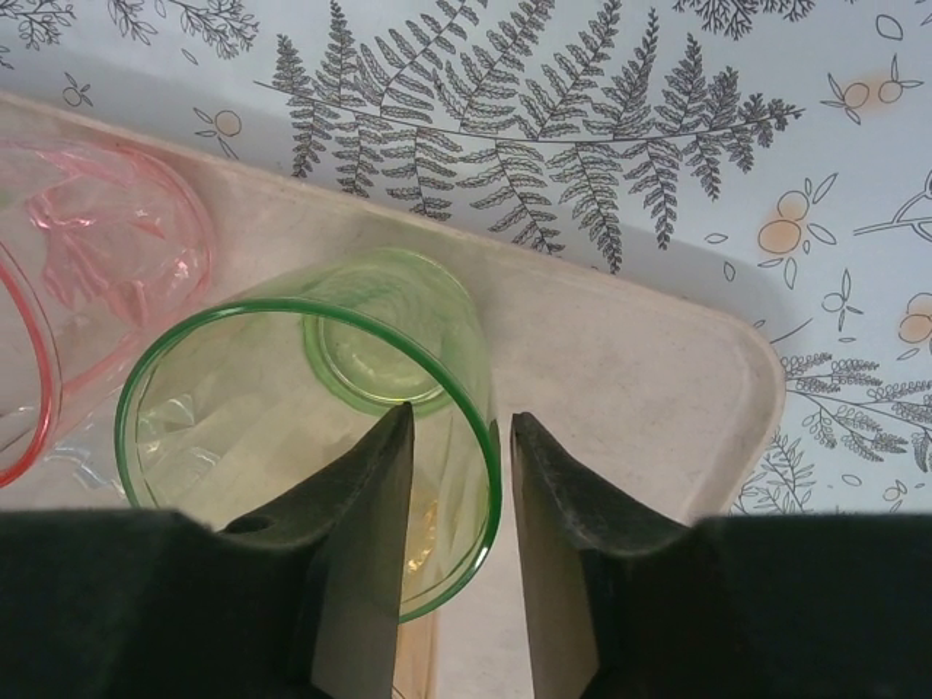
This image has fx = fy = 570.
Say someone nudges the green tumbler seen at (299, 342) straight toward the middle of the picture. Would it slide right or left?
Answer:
Right
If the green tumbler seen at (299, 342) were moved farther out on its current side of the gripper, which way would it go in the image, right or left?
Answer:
Left
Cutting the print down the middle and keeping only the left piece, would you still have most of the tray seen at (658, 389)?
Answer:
No
